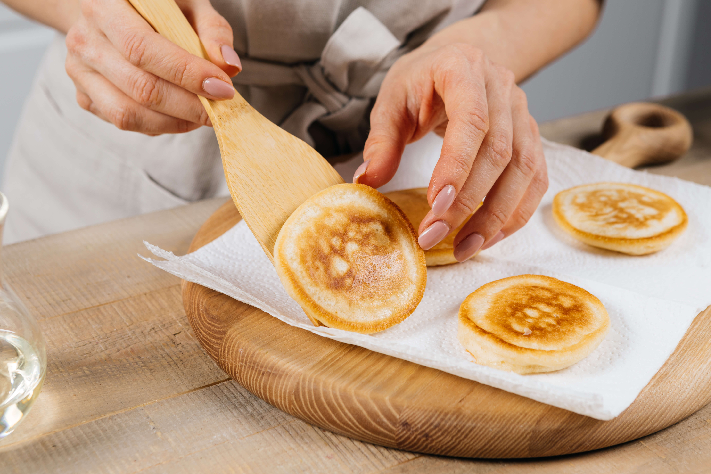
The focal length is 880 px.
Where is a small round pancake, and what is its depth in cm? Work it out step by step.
Location: (350, 259)
Endpoints: (294, 211), (412, 312)
Apparent size = √((412 − 294)² + (312 − 211)²) = 155 px
Physical size ≈ 7.6 cm
Depth = focal length × physical size ÷ apparent size = 880 × 7.6 ÷ 155 = 43.1 cm
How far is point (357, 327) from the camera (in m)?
0.417
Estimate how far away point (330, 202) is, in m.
0.438
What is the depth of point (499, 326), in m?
0.411
